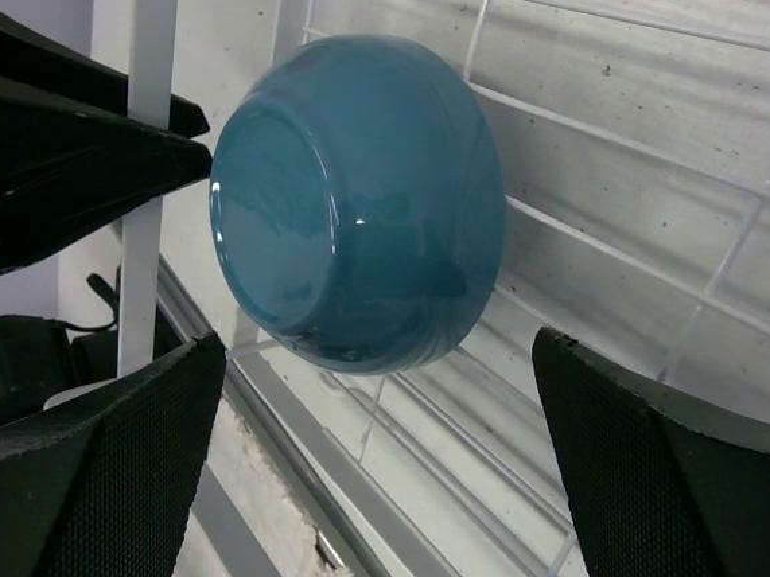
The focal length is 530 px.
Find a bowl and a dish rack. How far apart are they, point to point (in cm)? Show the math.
Bowl: pixel (357, 201), depth ≈ 13.3 cm
Dish rack: pixel (633, 66), depth ≈ 16.0 cm
Difference in the image plane ≈ 9.4 cm
Depth difference = 16.0 - 13.3 = 2.7 cm
Total distance = sqrt(difference in the image plane^2 + depth difference^2) = sqrt(9.4^2 + 2.7^2) = 9.8 cm
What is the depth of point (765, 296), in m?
0.14
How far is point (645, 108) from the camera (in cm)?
15.9
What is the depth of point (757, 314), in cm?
14.5
